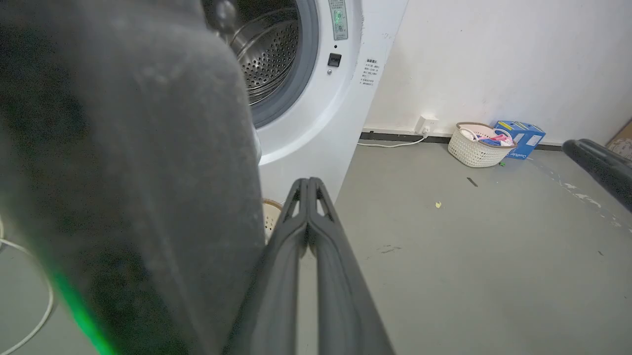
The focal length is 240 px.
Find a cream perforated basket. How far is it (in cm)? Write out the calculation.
Position in the image: (479, 154)
Edges: (451, 137), (506, 154)
Apparent span = √((506 − 451)² + (154 − 137)²) = 58 px
Physical span ≈ 27.7 cm
Depth = focal length × physical span / apparent span = 240 × 27.7 / 58 = 114.6 cm
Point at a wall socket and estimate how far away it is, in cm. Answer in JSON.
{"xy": [426, 124], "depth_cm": 123.2}
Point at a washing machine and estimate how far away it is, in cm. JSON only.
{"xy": [310, 45], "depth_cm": 40.8}
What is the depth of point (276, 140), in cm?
51.4
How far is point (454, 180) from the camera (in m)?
1.102
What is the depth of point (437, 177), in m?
1.095
